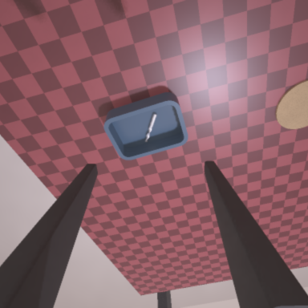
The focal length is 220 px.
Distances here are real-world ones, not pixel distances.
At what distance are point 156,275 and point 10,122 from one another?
69.0 cm

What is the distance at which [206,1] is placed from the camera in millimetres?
286

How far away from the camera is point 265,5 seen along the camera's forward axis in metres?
0.290

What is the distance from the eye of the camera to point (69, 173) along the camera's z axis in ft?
1.534

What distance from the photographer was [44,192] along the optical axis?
1856mm

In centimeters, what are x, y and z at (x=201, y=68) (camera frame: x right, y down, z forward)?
(7.5, -13.3, 34.1)

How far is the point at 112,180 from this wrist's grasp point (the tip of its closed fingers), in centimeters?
32.0

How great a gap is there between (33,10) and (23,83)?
0.350ft

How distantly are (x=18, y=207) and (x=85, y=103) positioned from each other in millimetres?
1987

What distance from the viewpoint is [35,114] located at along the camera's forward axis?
0.381m

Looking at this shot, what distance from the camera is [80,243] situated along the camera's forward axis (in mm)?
2372

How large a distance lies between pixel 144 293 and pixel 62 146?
755mm

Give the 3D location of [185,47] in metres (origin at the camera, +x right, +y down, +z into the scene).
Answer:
(0.045, -0.155, 0.321)

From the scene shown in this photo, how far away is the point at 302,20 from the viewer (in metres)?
0.303

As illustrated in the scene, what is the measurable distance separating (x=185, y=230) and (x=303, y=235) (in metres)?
0.384

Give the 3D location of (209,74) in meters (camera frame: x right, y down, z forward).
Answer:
(0.088, -0.126, 0.347)

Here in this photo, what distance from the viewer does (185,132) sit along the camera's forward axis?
376 millimetres

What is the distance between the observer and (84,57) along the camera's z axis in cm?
32.6

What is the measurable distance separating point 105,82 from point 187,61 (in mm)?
131
